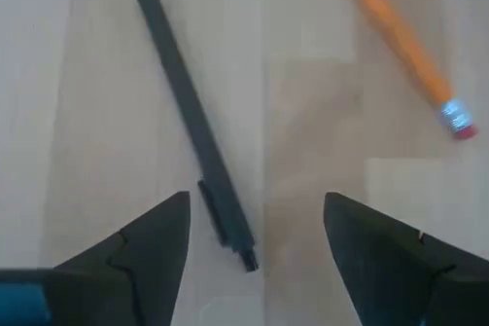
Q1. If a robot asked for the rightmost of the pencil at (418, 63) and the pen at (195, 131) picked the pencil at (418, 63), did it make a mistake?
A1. no

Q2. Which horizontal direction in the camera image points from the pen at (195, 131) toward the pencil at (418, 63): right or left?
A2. right

